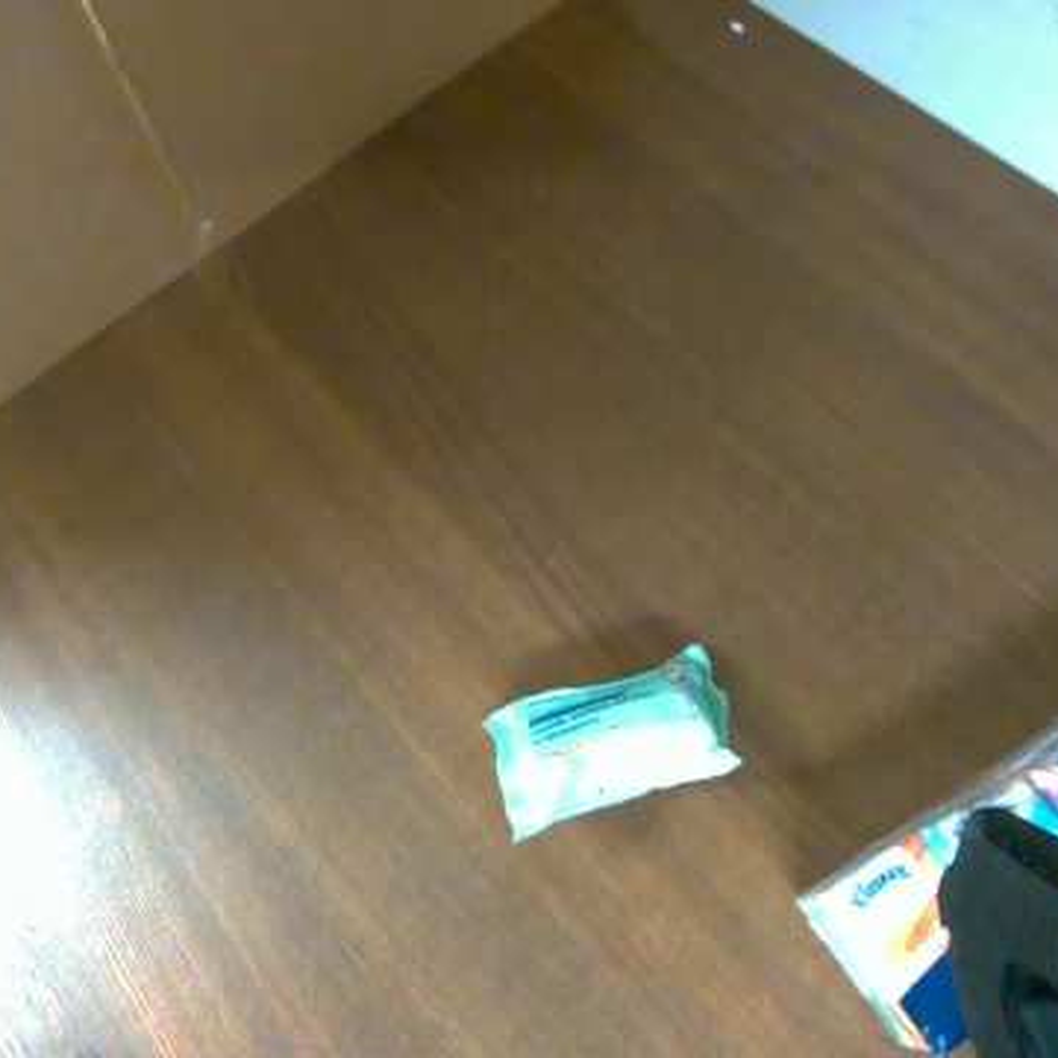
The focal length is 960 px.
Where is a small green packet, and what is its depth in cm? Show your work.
Location: (603, 745)
Endpoints: (501, 776), (727, 701)
Size in the image = √((727 - 501)² + (776 - 701)²) = 238 px
True size ≈ 11.6 cm
Distance from the camera = focal length × true size / size in the image = 960 × 11.6 / 238 = 46.8 cm
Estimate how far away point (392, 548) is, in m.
0.548
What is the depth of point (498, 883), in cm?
47.0
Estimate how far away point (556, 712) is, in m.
0.464
